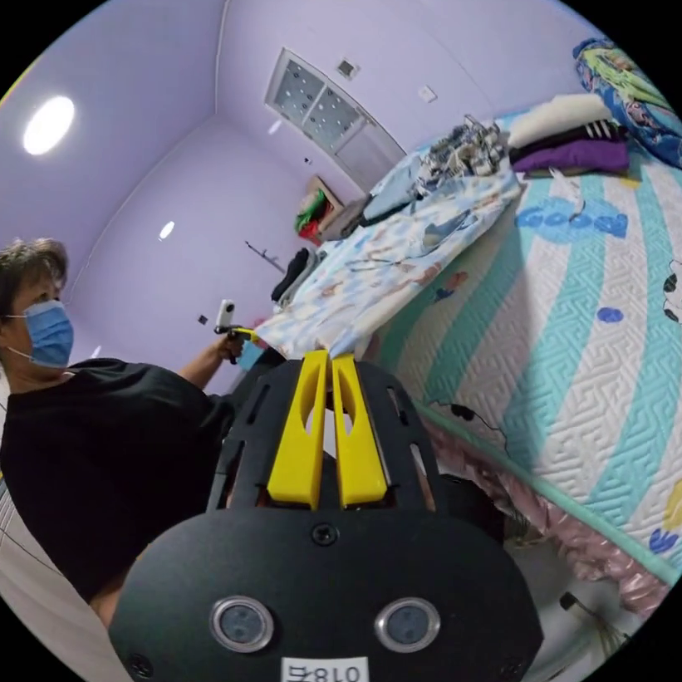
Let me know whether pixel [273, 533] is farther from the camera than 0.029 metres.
yes
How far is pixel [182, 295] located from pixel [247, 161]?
about 1.81 metres
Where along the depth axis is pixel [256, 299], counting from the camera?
about 2.77 metres
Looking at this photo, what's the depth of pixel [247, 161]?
about 2.24 metres
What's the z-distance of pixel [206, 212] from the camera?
about 2.25 metres
